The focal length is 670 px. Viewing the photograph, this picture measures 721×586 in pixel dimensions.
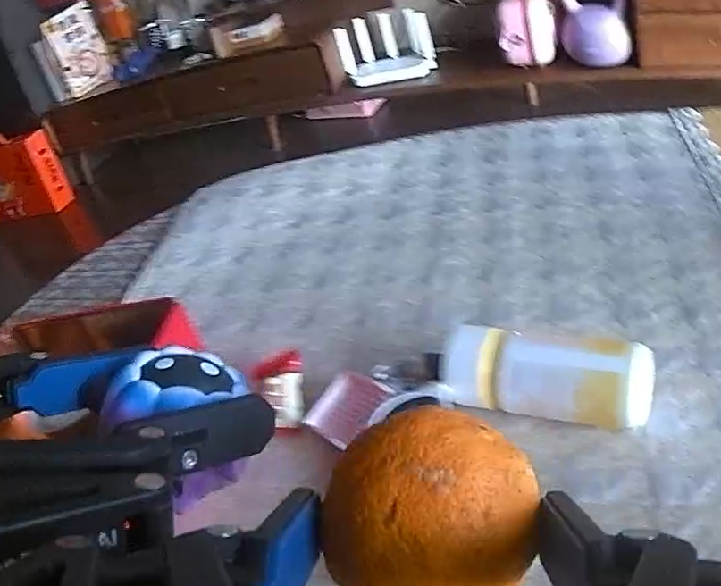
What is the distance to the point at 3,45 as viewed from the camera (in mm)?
2052

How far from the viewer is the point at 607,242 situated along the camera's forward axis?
1.473 feet

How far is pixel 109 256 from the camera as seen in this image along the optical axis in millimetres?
677

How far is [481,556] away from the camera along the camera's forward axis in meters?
0.114

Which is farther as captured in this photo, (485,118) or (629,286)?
(485,118)

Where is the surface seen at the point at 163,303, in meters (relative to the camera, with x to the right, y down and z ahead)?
(-0.133, 0.005, 0.434)

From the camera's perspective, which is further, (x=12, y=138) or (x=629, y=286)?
(x=12, y=138)

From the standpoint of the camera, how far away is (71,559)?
0.082 meters

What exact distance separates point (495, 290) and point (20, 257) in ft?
6.939

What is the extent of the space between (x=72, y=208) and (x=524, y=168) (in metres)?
2.088

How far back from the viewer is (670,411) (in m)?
0.318

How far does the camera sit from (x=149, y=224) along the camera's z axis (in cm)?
70.2

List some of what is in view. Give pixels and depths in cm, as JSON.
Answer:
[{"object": "orange", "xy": [431, 521], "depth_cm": 11.5}]

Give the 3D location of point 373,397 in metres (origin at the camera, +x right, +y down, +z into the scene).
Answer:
(0.007, 0.057, 0.365)

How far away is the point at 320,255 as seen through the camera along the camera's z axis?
0.540m

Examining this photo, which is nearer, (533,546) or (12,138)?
(533,546)

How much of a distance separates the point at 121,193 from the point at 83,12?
69.8cm

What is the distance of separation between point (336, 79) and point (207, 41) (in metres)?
0.419
